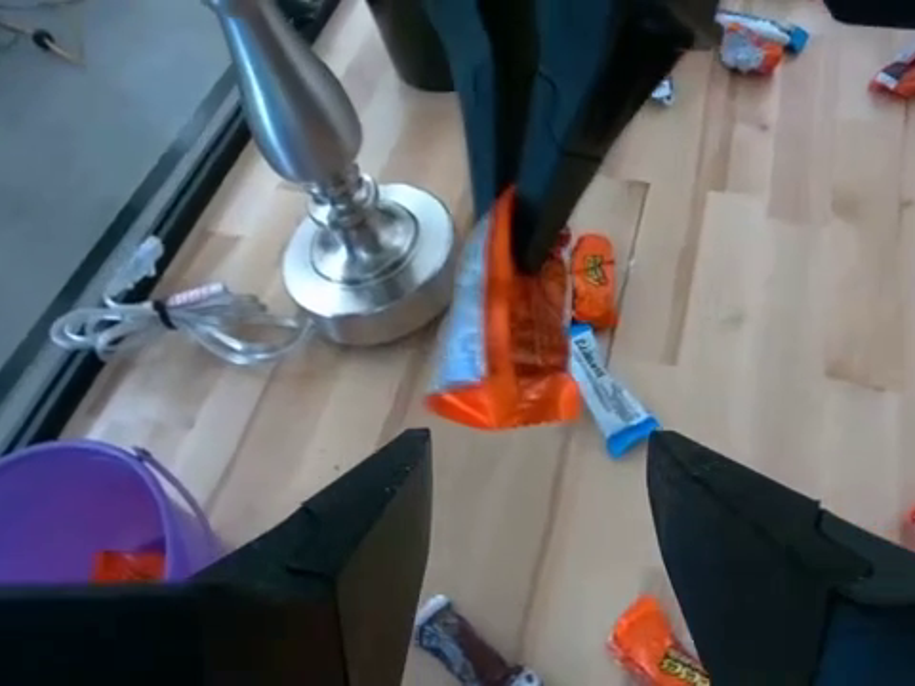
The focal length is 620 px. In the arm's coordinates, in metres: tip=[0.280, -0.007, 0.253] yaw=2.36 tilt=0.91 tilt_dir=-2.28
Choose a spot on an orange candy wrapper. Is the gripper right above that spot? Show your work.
Orange candy wrapper: at (504, 387)
Going straight down, the gripper lands at: (556, 639)
Offset right in the picture ≈ -0.008 m
Offset up in the picture ≈ 0.026 m
Picture right, in the arm's axes = (cos(yaw), sin(yaw)) = (cos(2.36), sin(2.36)) = (-0.710, 0.704)
Picture up, in the arm's axes = (-sin(yaw), cos(yaw)) = (-0.704, -0.710)
Move = offset right · picture right + offset up · picture up = -0.008 · (-0.710, 0.704) + 0.026 · (-0.704, -0.710) = (-0.013, -0.024) m
Goal = tip + move = (0.280, -0.007) + (-0.013, -0.024) = (0.267, -0.031) m
Distance to move = √((-0.013)² + (-0.024)²) = 0.027 m
Lined up (within 0.02 m)? 0.027 ≥ 0.02, so no
